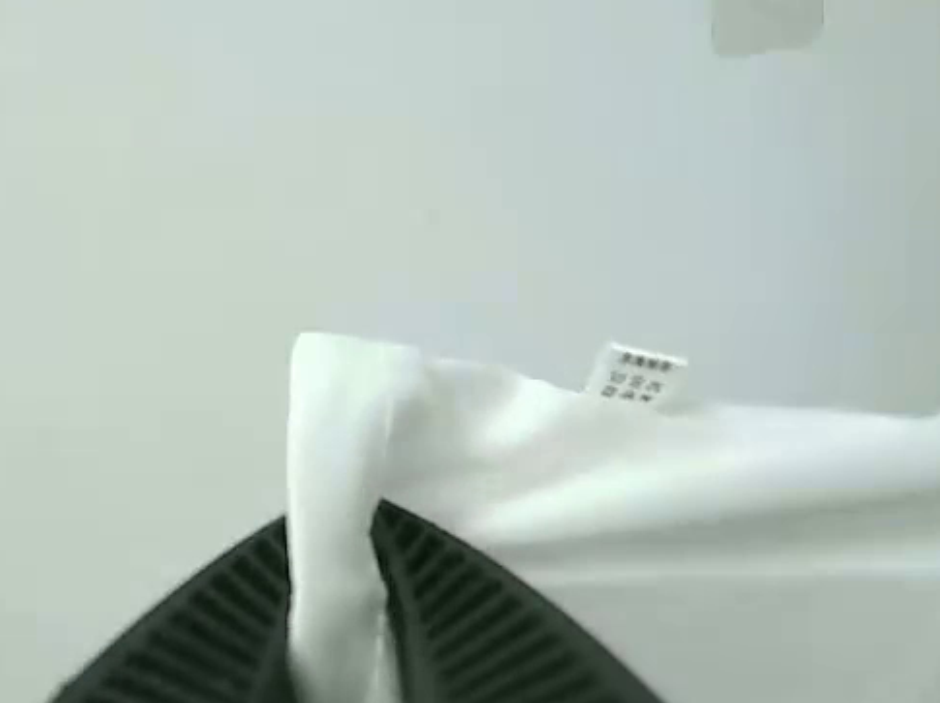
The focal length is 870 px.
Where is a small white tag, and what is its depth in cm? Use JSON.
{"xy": [630, 374], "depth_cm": 50.0}
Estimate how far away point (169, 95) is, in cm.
48.2
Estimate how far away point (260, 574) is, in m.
0.113
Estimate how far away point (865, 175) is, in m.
0.463
